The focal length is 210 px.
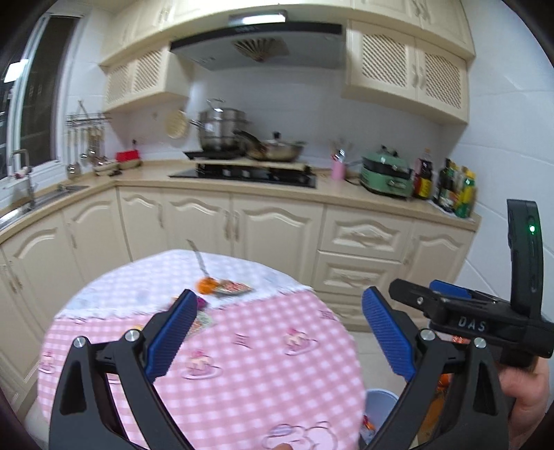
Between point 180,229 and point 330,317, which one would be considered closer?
point 330,317

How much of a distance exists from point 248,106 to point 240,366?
1438mm

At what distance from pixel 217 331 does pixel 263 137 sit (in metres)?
1.275

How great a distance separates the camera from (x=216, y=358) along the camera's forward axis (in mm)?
260

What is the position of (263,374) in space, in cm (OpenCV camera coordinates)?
(-2.1, 19.5, 24.3)

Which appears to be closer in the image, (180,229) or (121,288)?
(121,288)

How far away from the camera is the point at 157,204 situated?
1007mm

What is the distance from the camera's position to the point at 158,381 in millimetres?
201

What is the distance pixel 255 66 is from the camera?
1.120 meters

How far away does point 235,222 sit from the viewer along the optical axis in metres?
0.961

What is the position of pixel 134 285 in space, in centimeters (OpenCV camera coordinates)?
(-30.9, 11.5, 36.9)

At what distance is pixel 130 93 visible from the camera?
1.016 metres

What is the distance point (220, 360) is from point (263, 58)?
54.17 inches

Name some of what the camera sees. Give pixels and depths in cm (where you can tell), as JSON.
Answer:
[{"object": "sink", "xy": [42, 201]}, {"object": "flat snack wrapper", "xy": [222, 286], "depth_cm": 39.0}, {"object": "green cooker", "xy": [386, 177], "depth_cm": 86.8}, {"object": "blue trash bin", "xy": [379, 405]}, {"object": "pink checked cloth", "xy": [242, 346], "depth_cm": 28.6}]

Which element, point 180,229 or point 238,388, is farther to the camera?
point 180,229

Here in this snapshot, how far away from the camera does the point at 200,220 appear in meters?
0.993

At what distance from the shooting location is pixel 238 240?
99.6cm

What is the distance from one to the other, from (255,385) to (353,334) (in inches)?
42.94
